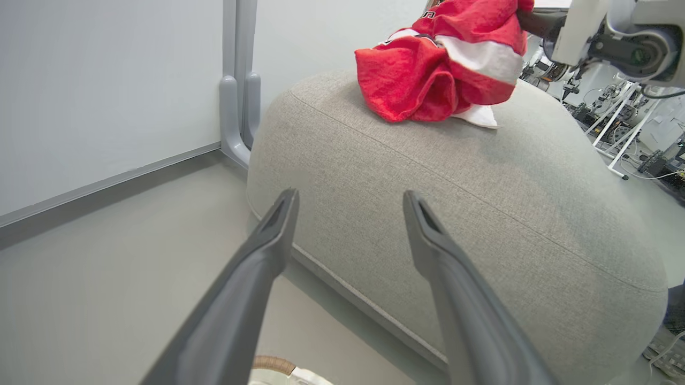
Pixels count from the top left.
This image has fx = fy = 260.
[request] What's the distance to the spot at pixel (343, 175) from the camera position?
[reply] 33.2 centimeters
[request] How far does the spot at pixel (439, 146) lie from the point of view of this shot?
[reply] 31.6 centimeters
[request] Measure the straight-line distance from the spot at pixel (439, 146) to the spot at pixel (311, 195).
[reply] 18.0 centimeters
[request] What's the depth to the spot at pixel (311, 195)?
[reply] 36.7 centimeters
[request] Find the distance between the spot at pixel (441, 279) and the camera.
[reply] 7.8 centimeters
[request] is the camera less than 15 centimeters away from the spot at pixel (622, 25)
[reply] no
